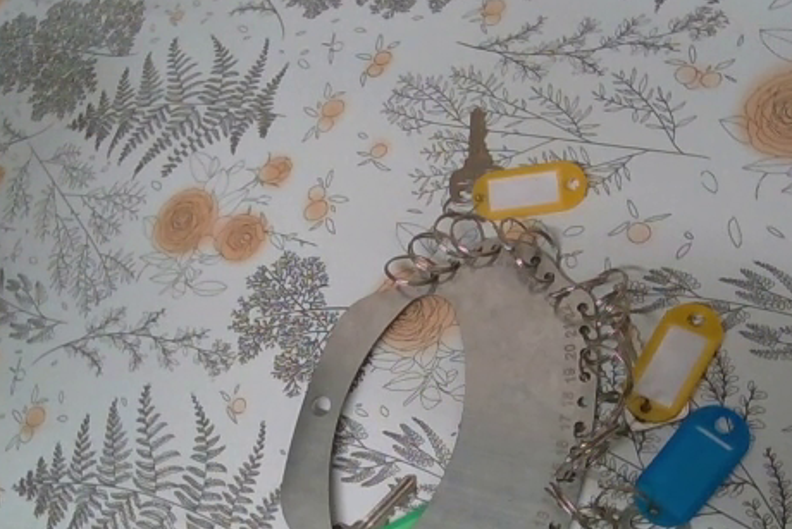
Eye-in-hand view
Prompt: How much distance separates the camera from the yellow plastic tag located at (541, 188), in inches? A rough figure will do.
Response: 11 inches.

